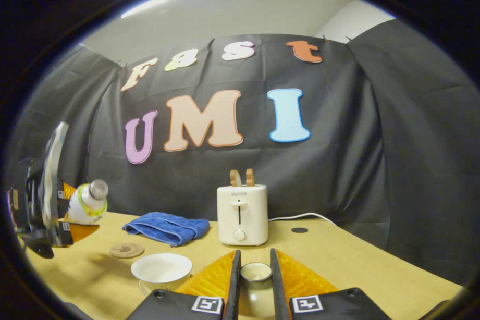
To drop the blue cloth at 165,228 out of the shot soonest, which way should the camera pan, left or right?
right

If the photo were rotated 180 degrees, which side would the round coaster at 125,249 end up on, left or right?
right

